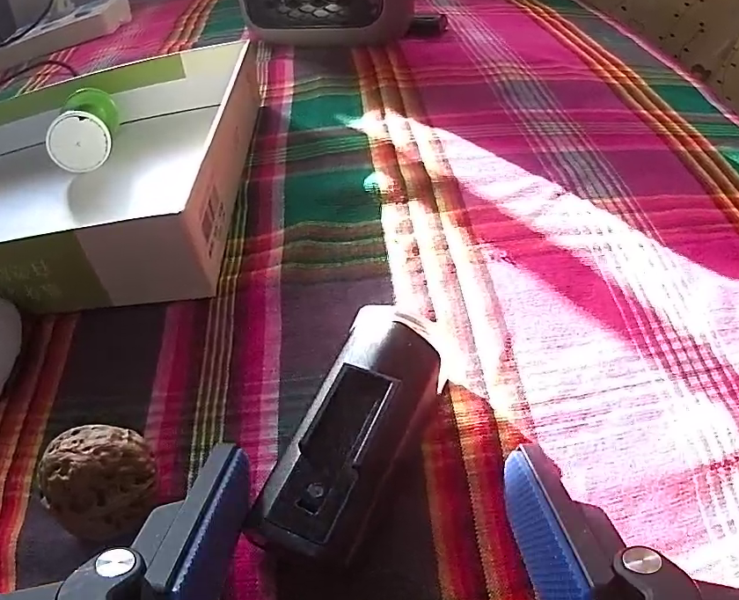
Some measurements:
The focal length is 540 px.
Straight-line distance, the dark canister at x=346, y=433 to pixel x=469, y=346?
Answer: 5.4 centimeters
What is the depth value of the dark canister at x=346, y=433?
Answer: 11.4 centimeters
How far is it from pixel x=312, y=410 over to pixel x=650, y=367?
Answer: 9.8 centimeters
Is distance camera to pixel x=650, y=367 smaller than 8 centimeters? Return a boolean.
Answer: False
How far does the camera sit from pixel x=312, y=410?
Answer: 11.9 centimeters
